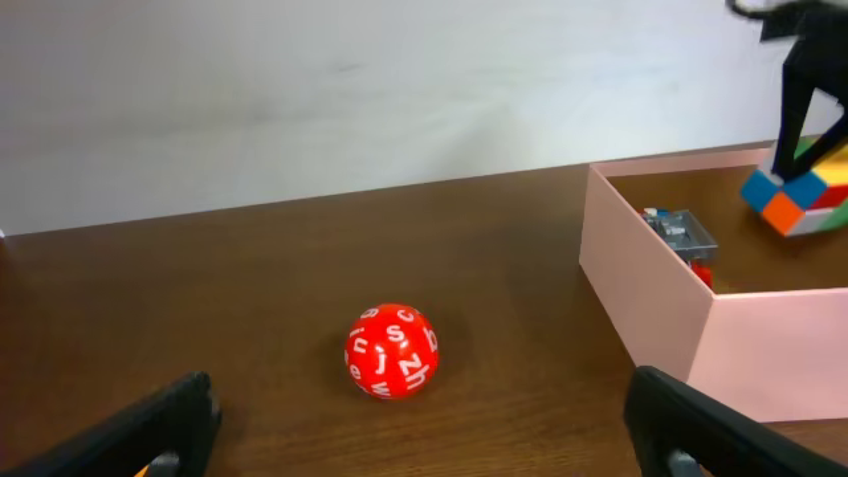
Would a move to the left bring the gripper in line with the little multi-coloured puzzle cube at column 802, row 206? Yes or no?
No.

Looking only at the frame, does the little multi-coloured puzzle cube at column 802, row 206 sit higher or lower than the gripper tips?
Higher.

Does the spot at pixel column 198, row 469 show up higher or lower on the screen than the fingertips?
Lower.

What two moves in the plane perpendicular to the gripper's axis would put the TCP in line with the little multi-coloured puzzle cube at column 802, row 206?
Right: 0.269 m, down: 0.040 m.

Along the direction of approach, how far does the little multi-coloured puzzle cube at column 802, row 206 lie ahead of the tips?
0.213 m.

